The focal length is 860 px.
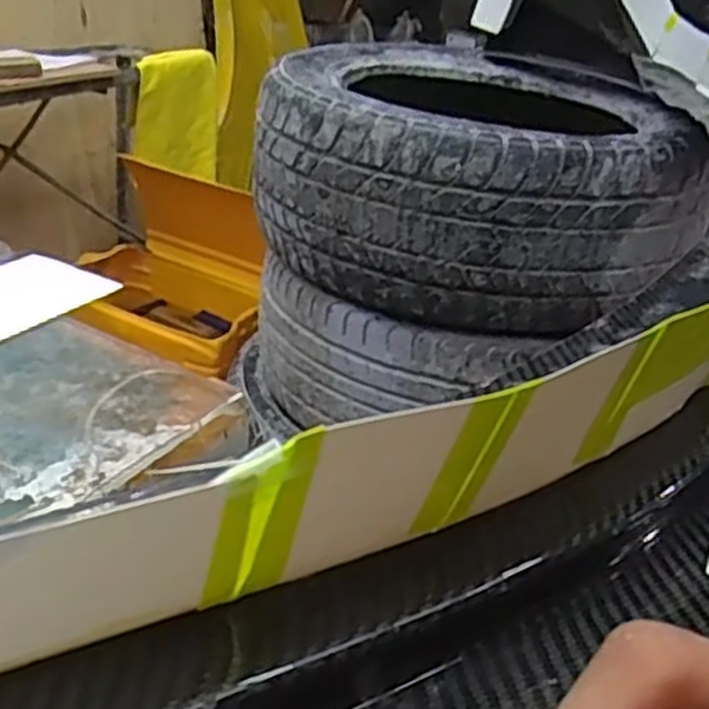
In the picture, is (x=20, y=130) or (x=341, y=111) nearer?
(x=341, y=111)

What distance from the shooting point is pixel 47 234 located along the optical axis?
184.6 cm

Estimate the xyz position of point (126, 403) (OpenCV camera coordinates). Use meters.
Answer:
(-0.088, 0.019, 0.328)

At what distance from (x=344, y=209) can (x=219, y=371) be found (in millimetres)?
554

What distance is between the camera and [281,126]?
104.6cm

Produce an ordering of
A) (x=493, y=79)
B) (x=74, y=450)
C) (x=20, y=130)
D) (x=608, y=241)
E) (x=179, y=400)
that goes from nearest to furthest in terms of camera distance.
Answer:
(x=74, y=450), (x=179, y=400), (x=608, y=241), (x=493, y=79), (x=20, y=130)

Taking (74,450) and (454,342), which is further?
(454,342)

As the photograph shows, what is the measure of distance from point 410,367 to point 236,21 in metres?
1.59

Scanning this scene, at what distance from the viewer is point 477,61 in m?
1.40

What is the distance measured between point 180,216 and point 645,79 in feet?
3.01

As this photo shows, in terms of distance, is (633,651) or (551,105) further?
(551,105)

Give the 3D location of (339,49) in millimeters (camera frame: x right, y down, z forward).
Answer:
(-22, -447, 1285)

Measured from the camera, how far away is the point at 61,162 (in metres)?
1.92

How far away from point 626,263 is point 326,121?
1.239 ft

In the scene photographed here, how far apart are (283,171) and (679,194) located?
1.510 feet

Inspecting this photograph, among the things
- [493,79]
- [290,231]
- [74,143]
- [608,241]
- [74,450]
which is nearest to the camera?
[74,450]

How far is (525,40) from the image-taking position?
1397 millimetres

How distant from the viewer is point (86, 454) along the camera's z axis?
29.6 centimetres

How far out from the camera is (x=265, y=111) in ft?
3.61

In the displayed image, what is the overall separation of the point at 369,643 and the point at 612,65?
1106mm

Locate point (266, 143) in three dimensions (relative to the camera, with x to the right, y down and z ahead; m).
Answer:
(-0.110, -0.264, 1.089)

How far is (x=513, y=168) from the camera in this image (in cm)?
92.1

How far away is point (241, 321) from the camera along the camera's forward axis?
1533 millimetres
